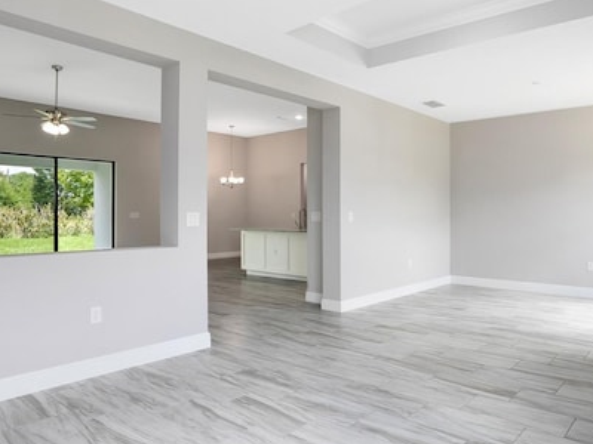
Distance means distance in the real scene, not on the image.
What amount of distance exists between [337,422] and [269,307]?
335 cm

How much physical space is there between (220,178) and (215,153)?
580 millimetres

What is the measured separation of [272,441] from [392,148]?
4.68 metres

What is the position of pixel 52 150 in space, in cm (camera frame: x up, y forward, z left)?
(121, 819, 400)

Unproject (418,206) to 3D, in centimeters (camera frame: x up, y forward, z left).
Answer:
(24, 688, -184)

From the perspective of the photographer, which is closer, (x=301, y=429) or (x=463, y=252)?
(x=301, y=429)

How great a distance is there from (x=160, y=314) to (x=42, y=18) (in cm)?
231

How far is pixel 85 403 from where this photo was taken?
10.3 feet

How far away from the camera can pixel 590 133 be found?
20.0 feet

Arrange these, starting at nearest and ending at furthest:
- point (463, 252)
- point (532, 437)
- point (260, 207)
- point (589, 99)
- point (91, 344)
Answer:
1. point (532, 437)
2. point (91, 344)
3. point (589, 99)
4. point (463, 252)
5. point (260, 207)

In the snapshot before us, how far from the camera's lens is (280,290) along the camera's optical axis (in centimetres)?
719

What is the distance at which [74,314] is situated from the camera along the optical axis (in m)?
3.54

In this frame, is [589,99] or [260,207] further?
[260,207]

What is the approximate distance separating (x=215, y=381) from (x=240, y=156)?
27.4 ft

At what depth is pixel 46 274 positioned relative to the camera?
3402mm

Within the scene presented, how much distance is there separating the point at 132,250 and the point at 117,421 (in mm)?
1379

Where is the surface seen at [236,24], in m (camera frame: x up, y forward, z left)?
(1.61, 3.83, 0.47)

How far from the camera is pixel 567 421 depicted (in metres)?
2.58

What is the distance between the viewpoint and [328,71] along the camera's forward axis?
16.5ft

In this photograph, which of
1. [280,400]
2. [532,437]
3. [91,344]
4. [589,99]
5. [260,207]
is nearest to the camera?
[532,437]

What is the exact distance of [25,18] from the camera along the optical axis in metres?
3.18

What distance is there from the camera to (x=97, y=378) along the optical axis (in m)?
3.60

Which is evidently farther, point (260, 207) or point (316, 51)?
point (260, 207)
